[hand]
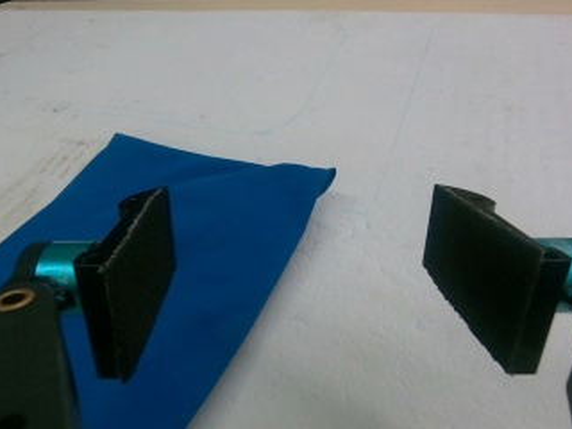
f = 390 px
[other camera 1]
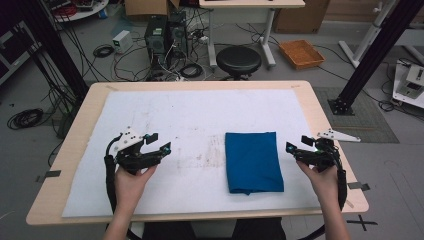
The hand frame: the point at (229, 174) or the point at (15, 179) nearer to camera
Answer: The point at (229, 174)
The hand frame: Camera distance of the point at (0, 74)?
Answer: Approx. 42.0 cm
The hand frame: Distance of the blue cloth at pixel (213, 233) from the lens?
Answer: Approx. 21.3 cm
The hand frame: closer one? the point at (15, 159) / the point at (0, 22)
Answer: The point at (15, 159)
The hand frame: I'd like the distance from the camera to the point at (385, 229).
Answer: Approx. 20.8 cm
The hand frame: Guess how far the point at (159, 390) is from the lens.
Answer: Approx. 15.9 cm
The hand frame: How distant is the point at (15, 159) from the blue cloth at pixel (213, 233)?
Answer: Approx. 20.7 cm
